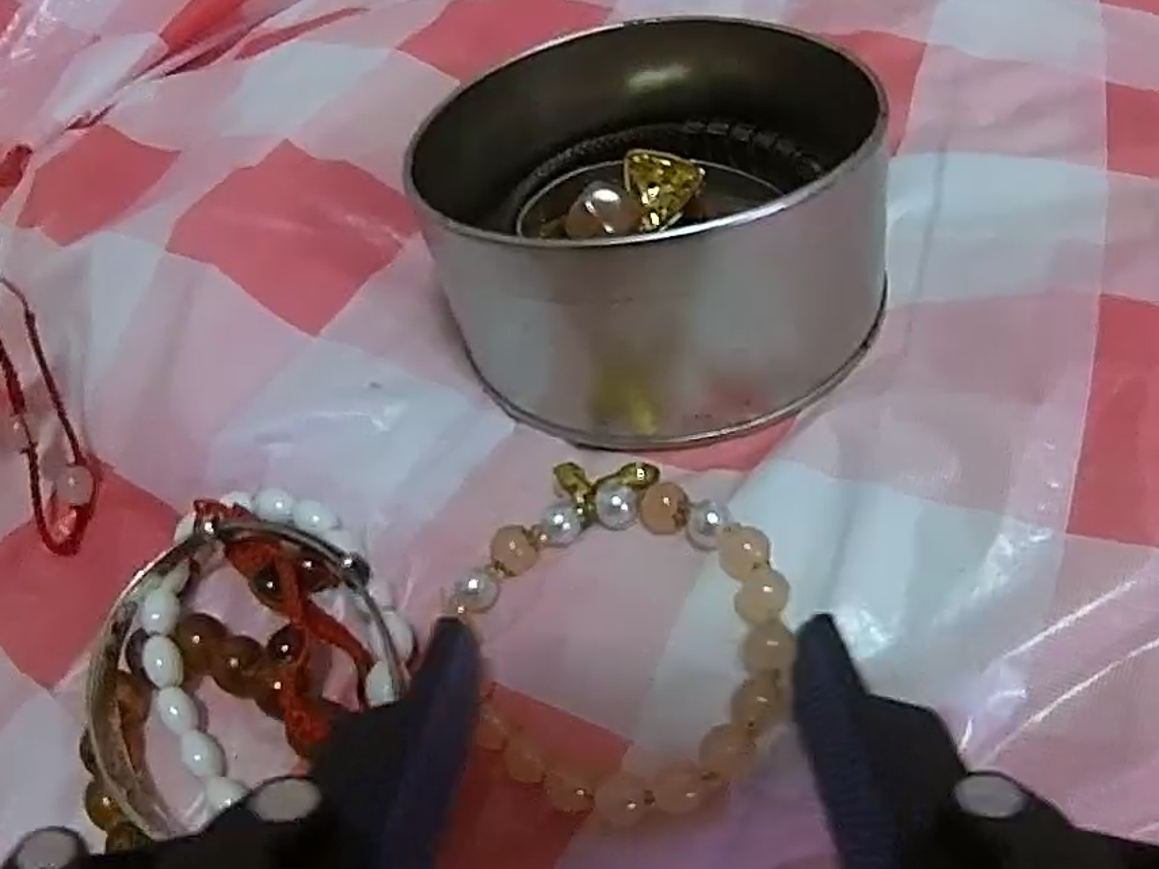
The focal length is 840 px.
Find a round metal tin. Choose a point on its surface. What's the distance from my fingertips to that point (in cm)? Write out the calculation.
Where the fingertips would meet: pixel (642, 669), depth ≈ 12.9 cm
Round metal tin: pixel (654, 250), depth ≈ 12.7 cm
Forward = object depth - fingertip depth = 12.7 - 12.9 = -0.2 cm
Right of the fingertips ≈ 0.2 cm
Down from the fingertips ≈ -6.6 cm
Straight-line distance = √(forward² + right² + down²) = √((-0.2)² + 0.2² + (-6.6)²) = 6.6 cm
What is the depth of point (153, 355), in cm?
17.6
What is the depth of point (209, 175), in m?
0.209
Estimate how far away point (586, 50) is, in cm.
18.9
